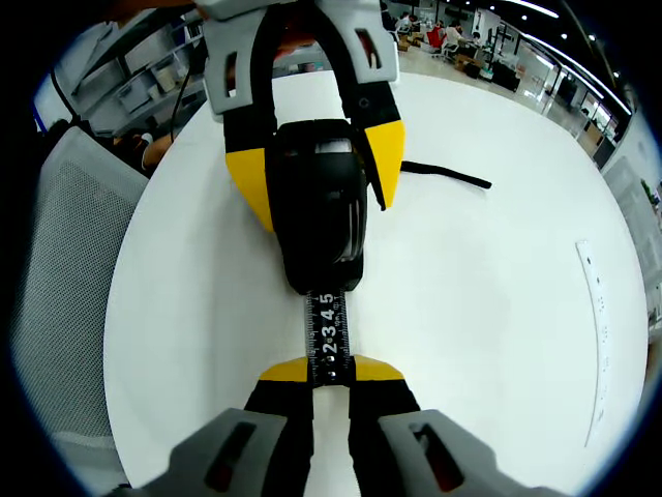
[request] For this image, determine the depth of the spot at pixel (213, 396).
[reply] Approximately 111 millimeters.
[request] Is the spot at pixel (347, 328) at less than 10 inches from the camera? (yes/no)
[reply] Yes
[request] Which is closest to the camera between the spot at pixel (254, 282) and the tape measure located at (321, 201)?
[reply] Should be the tape measure located at (321, 201).
